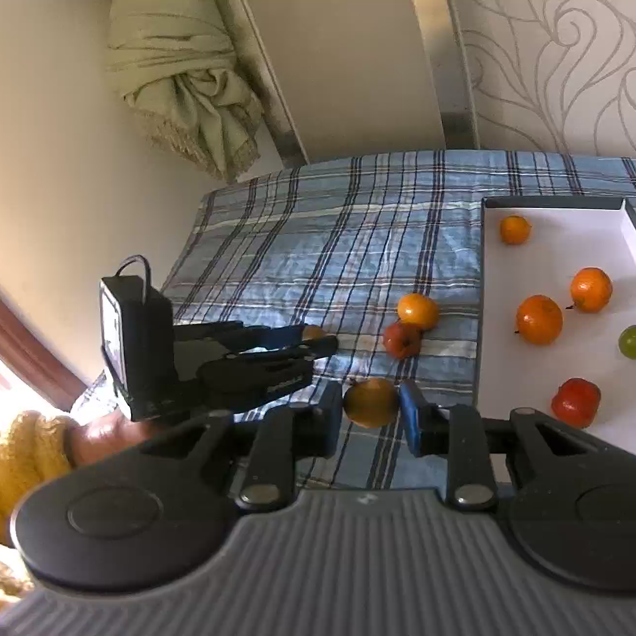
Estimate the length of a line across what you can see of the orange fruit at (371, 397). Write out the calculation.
Actual span ≈ 2.0 cm
Edge pixels: (371, 377), (371, 428)
Span in pixels = 428 - 377 = 51 px
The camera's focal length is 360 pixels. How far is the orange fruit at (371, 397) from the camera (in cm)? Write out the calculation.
Distance = focal length · actual span / span in pixels = 360 · 2.0 / 51 = 14.1 cm
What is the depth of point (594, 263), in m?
0.322
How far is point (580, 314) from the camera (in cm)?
28.6
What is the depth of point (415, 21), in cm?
44.6
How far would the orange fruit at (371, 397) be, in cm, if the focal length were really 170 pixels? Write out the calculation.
Distance = focal length · actual span / span in pixels = 170 · 2.0 / 51 = 6.7 cm
